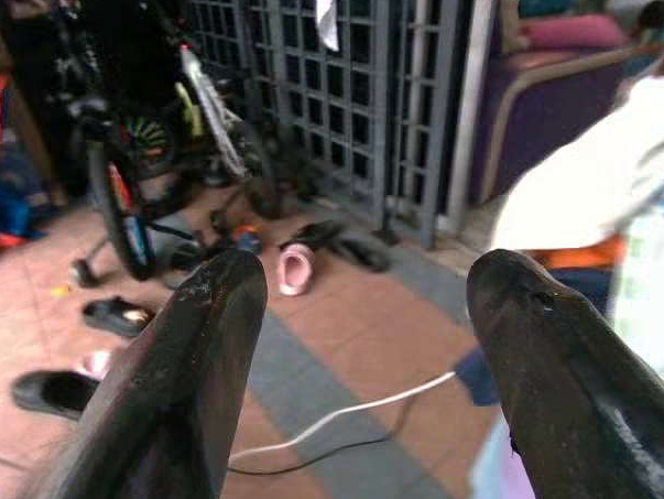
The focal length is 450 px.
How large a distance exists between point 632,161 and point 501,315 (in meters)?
0.251

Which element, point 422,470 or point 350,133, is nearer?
point 422,470

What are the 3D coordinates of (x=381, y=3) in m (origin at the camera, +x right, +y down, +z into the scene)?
(0.131, -0.646, 1.166)

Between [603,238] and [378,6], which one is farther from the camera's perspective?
[378,6]

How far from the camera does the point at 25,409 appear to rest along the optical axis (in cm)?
105.8

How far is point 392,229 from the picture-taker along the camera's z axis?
150.4 centimetres

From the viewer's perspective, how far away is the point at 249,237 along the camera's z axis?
1.480m

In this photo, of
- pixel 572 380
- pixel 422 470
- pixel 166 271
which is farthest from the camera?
pixel 166 271

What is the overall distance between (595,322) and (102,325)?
1347 mm

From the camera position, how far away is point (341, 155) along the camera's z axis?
1.607 m

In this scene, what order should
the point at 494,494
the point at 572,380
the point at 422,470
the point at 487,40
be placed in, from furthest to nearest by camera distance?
1. the point at 487,40
2. the point at 422,470
3. the point at 494,494
4. the point at 572,380

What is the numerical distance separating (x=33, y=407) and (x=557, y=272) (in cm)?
114.2

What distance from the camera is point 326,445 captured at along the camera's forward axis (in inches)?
37.76

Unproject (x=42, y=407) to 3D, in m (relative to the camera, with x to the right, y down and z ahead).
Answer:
(-0.653, 0.356, 1.017)

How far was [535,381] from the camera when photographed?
2.95 inches

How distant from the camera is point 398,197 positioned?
4.805ft

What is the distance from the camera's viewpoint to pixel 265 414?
102.4cm

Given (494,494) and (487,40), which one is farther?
(487,40)

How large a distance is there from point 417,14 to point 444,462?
107.5 cm

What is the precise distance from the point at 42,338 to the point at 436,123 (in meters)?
1.227

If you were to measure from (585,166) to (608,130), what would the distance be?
0.027 meters

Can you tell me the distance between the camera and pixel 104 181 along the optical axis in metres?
1.170

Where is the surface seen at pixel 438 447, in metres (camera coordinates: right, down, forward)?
(0.223, 0.413, 0.930)
